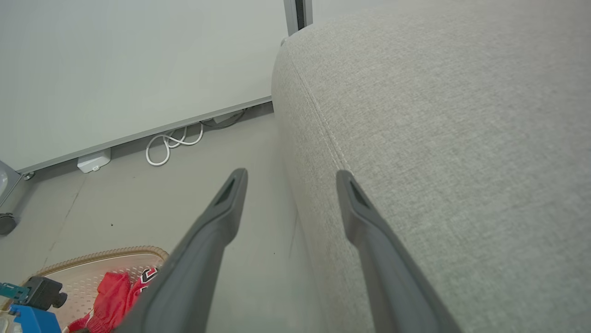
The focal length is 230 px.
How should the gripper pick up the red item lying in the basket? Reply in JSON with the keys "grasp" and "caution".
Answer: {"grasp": "pinch a raised fold of the red item and lift it slowly", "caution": "avoid catching the basket rim or the things beside it"}
What is the distance between the camera and the basket @ 115,253 in millimetres? Just the number.
Answer: 345
Check which of the small white box @ 94,162 and the seat @ 438,138 is farther from the camera.
Answer: small white box
Distance of the basket @ 115,253 relative to the small white box @ 94,162 in millimetres? Just the number.
Answer: 560
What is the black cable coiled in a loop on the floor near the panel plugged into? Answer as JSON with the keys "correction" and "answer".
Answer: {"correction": "the cable lying in a loop on the floor is white, not black", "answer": "what it is plugged into can't be made out clearly"}
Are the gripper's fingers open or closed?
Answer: Open
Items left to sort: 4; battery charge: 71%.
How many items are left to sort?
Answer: There are 4 items left to sort.
